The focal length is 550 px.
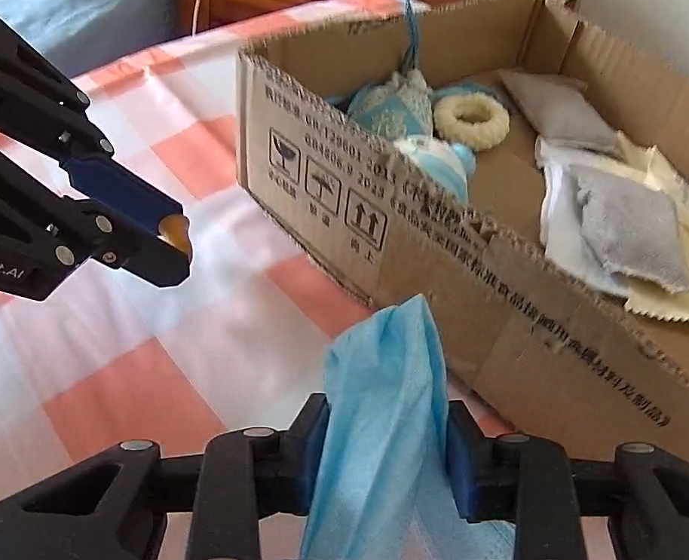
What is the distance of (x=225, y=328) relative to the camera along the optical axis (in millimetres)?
228

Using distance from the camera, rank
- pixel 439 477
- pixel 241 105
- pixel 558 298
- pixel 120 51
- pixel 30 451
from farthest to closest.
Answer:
1. pixel 120 51
2. pixel 241 105
3. pixel 30 451
4. pixel 558 298
5. pixel 439 477

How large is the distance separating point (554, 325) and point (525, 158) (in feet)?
0.55

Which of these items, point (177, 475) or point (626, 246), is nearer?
point (177, 475)

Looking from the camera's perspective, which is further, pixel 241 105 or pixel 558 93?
pixel 558 93

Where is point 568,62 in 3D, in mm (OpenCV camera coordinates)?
(157, -155, 357)

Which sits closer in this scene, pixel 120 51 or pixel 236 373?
pixel 236 373

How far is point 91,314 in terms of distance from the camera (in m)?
0.23

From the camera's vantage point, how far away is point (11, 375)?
20.0 cm

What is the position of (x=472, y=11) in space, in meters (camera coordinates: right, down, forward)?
(0.076, -0.165, 0.311)

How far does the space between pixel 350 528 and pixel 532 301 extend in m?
0.09

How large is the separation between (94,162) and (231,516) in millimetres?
169

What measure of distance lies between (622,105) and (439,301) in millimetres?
246

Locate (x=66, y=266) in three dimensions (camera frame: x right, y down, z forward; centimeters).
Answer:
(-8.3, -0.4, 15.3)

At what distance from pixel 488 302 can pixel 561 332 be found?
0.092 feet

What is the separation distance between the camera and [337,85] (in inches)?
10.87

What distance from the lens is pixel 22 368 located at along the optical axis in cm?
20.3

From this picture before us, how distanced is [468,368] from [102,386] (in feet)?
0.47

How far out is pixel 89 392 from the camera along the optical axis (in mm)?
201

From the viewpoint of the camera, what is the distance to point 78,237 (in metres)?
0.17

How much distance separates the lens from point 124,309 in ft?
0.75

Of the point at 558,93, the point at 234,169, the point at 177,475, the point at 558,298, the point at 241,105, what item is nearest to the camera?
the point at 177,475

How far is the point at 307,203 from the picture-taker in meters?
0.24
